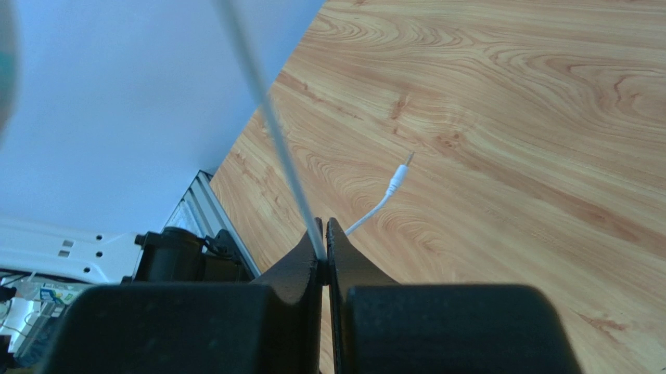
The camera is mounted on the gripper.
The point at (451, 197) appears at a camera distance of 32.2 cm.
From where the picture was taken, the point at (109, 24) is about 51.7 cm away.
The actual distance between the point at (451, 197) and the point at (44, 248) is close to 40.1 cm.
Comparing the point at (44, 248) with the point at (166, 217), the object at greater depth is the point at (166, 217).
